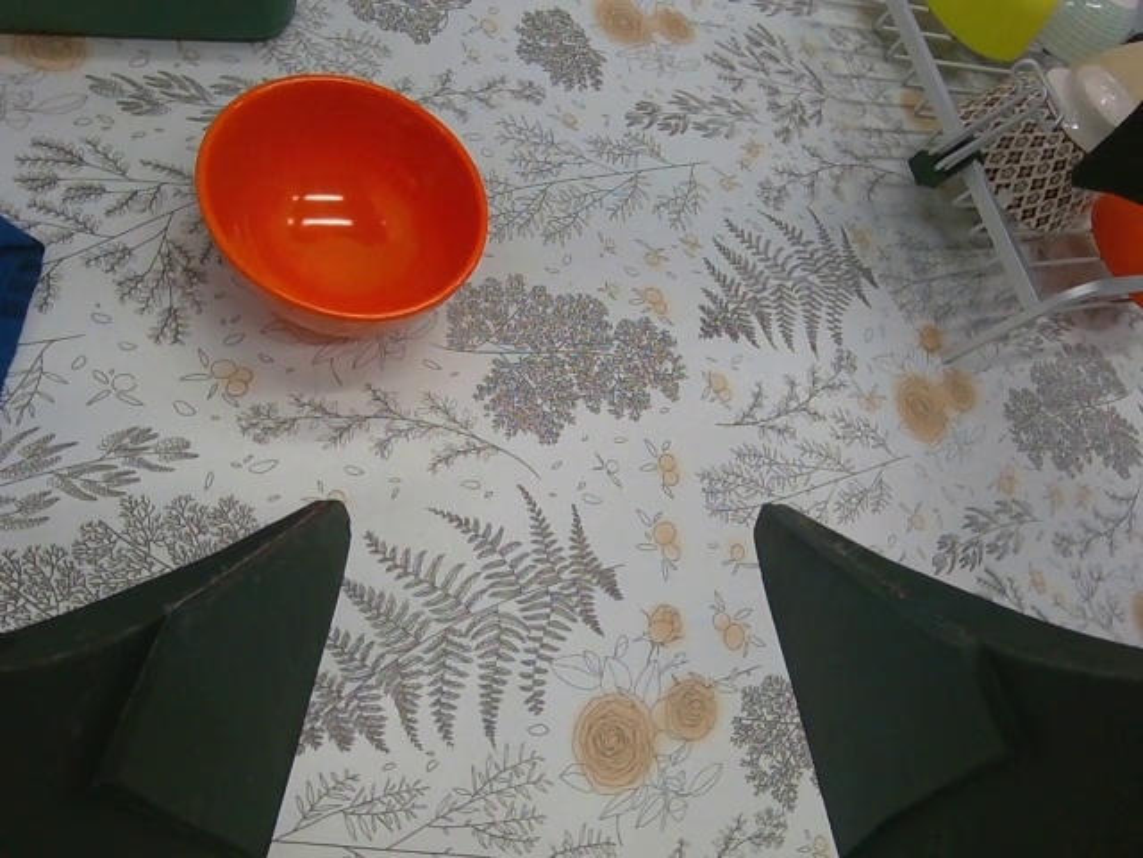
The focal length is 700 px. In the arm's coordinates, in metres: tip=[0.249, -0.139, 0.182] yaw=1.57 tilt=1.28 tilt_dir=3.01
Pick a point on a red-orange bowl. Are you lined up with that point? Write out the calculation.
Red-orange bowl: pixel (343, 201)
Where the gripper would land if lowered straight down: (401, 614)
Error right in the image ≈ -0.047 m
Error up in the image ≈ 0.173 m
Image right, in the arm's axes = (cos(yaw), sin(yaw)) = (cos(1.57), sin(1.57)) = (0.001, 1.000)
Image up, in the arm's axes = (-sin(yaw), cos(yaw)) = (-1.000, 0.001)
Move = error right × image right + error up × image up = -0.047 × (0.001, 1.000) + 0.173 × (-1.000, 0.001) = (-0.173, -0.047) m
Goal = tip + move = (0.249, -0.139) + (-0.173, -0.047) = (0.076, -0.186) m
Distance to move = √((-0.173)² + (-0.047)²) = 0.179 m
Lined up (within 0.02 m)? 0.179 ≥ 0.02, so no
